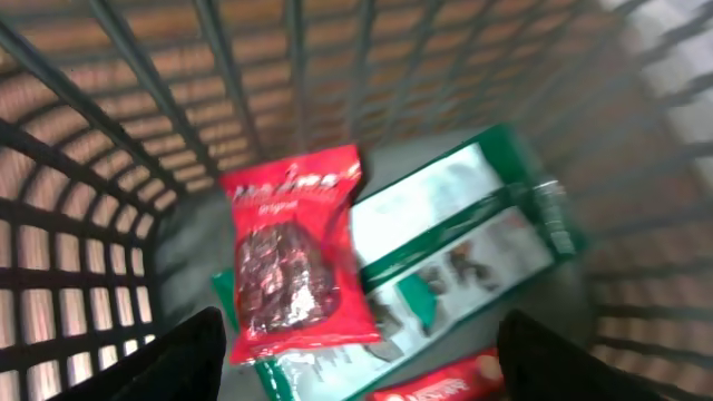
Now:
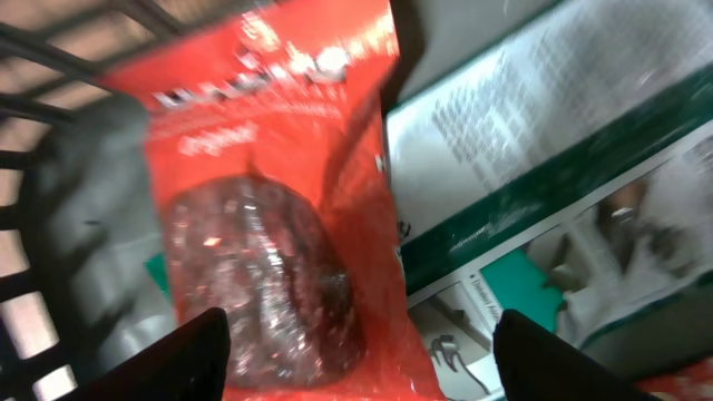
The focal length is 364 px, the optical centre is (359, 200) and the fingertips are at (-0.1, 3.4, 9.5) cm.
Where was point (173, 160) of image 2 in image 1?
[249, 218]
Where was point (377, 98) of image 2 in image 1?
[348, 197]
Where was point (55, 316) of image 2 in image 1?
[151, 305]
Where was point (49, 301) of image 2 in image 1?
[149, 295]
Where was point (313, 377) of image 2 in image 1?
[313, 321]
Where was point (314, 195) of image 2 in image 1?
[319, 236]
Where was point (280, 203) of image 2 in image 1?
[306, 236]
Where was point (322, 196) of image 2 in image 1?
[323, 237]
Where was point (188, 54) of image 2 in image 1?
[263, 171]
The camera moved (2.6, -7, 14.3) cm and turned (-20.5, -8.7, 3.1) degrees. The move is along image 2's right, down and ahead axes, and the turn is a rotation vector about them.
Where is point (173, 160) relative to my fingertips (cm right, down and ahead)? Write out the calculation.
In image 1: (249, 218)
Lens distortion: small
With the camera's turn undone = (249, 218) rotated by (20.5, 8.7, -3.1) degrees = (302, 90)
Parallax in x = 302 - 173 = 129 px
Pixels from centre = 302 - 359 = -57 px
Depth = (focal length * move right - pixels from centre * move ahead) / parallax = (364 * 2.6 - (-57) * 14.3) / 129 = (946.4 - (-815.1)) / 129 = 1761.5 / 129 = 13.7 cm
Right of the camera = (x - centre x) * depth / focal length = (173 - 359) * 13.7 / 364 = -7.0 cm
Down from the camera = (y - centre y) * depth / focal length = (160 - 200) * 13.7 / 364 = -1.5 cm
From the fingertips = (right, down, depth) - fingertips = (-7.0, -1.5, 13.7) - (-0.1, 3.4, 9.5) = (-6.9, -4.9, 4.2) cm
Would closing now pinch that exact spot? no
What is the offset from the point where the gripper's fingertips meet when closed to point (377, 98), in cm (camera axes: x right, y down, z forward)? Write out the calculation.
In image 1: (348, 197)
Lens distortion: small
With the camera's turn undone = (348, 197) rotated by (20.5, 8.7, -3.1) degrees = (401, 59)
Parallax in y = 59 - 98 = -39 px
Pixels from centre = 59 - 200 = -141 px
Depth = (focal length * move down - pixels from centre * move ahead) / parallax = (364 * (-7) - (-141) * 14.3) / (-39) = (-2548 - (-2016.3)) / (-39) = -531.7 / (-39) = 13.6 cm
Right of the camera = (x - centre x) * depth / focal length = (377 - 359) * 13.6 / 364 = 0.7 cm
Down from the camera = (y - centre y) * depth / focal length = (98 - 200) * 13.6 / 364 = -3.8 cm
From the fingertips = (right, down, depth) - fingertips = (0.7, -3.8, 13.6) - (-0.1, 3.4, 9.5) = (0.8, -7.2, 4.1) cm
Would closing now pinch that exact spot? no
